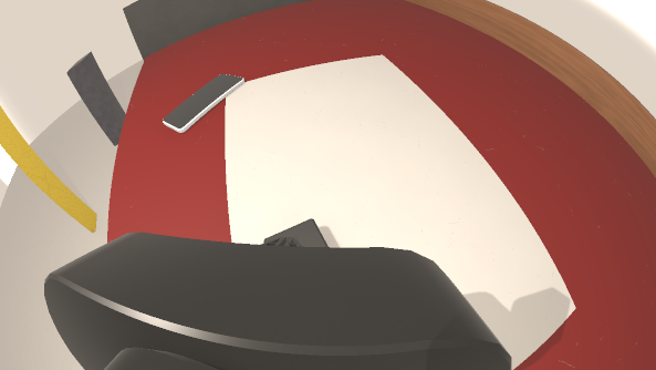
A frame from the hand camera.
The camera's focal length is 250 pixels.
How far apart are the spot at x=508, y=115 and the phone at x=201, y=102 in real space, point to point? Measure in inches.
About 19.4 in.
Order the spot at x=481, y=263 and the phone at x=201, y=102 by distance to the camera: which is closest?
Going with the spot at x=481, y=263.
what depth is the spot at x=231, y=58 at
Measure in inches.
Somewhere near 18.5 in.
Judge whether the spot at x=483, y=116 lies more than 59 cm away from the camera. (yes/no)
no
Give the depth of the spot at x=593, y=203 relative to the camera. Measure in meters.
About 0.205 m.
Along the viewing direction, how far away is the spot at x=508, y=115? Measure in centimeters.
It's about 31.2 cm away.
